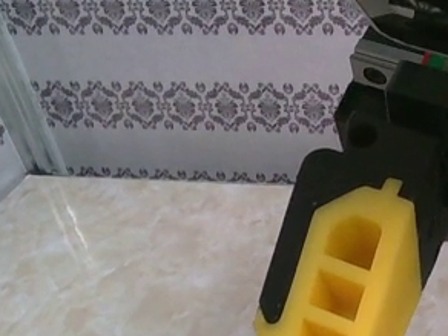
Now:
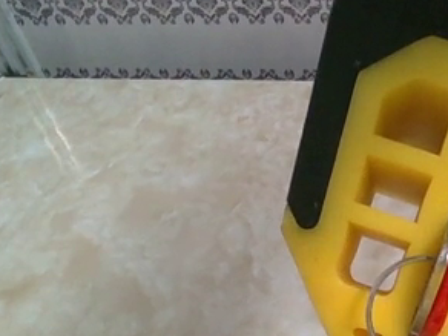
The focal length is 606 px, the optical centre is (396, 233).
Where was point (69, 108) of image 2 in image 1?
[91, 206]
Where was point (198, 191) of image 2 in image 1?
[210, 291]
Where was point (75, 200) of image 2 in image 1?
[90, 297]
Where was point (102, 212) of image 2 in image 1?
[115, 310]
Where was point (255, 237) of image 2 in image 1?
out of view
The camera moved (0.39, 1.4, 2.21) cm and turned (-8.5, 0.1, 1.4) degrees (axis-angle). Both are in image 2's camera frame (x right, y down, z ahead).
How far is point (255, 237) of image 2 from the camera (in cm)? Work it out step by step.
Match in image 1: out of view, so can't triangulate
Estimated depth: about 54.7 cm
